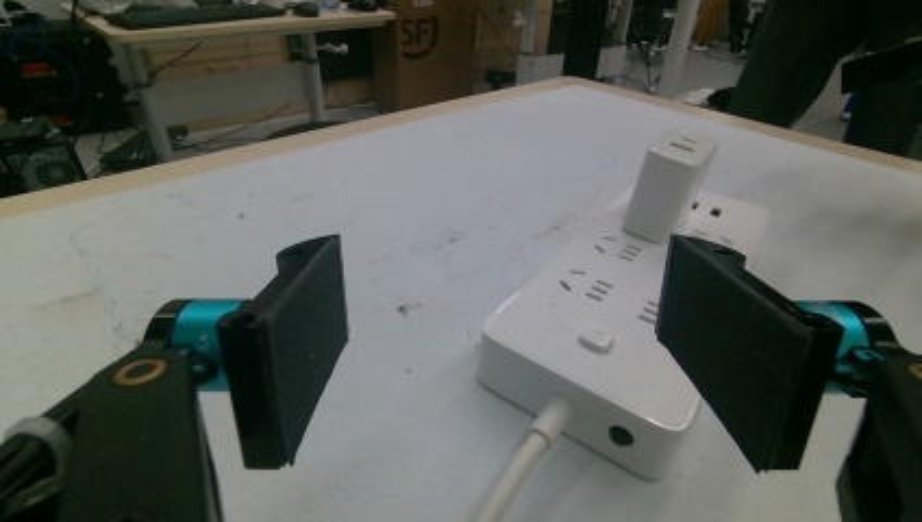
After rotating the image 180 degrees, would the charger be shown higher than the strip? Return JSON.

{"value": "no"}

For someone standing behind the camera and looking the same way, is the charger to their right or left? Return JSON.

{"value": "right"}

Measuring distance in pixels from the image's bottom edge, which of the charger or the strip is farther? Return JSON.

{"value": "the charger"}

